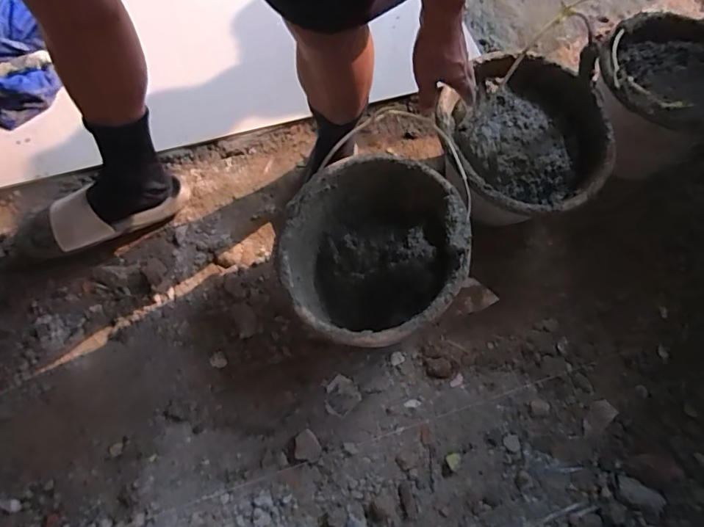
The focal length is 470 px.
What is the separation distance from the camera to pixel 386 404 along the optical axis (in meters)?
0.745

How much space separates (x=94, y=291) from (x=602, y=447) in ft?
2.828

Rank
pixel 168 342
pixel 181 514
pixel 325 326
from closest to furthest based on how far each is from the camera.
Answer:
pixel 325 326 → pixel 181 514 → pixel 168 342

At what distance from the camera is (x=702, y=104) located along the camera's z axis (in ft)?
2.517

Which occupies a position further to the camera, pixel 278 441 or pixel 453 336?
pixel 453 336

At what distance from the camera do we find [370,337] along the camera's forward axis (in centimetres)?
58.5

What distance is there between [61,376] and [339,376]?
44.0cm

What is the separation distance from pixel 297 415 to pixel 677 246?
767mm

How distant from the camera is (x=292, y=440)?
0.711 metres

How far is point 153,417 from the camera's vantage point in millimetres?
719

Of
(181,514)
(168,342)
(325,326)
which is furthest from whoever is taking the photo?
(168,342)

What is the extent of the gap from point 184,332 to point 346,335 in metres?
0.322

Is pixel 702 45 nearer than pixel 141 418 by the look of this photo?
No

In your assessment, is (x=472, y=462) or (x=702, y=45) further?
(x=702, y=45)

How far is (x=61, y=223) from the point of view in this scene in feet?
2.461

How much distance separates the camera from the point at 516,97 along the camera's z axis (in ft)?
2.551

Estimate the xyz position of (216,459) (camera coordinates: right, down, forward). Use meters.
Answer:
(-0.204, 0.296, 0.701)

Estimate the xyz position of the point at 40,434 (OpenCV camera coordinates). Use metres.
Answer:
(-0.468, 0.256, 0.699)

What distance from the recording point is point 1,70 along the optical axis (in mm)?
858

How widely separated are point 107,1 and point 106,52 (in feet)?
0.182

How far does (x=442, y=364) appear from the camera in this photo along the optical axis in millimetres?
761

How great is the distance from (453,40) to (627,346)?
2.022ft

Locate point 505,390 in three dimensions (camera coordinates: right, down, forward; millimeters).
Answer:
(250, 207, 757)
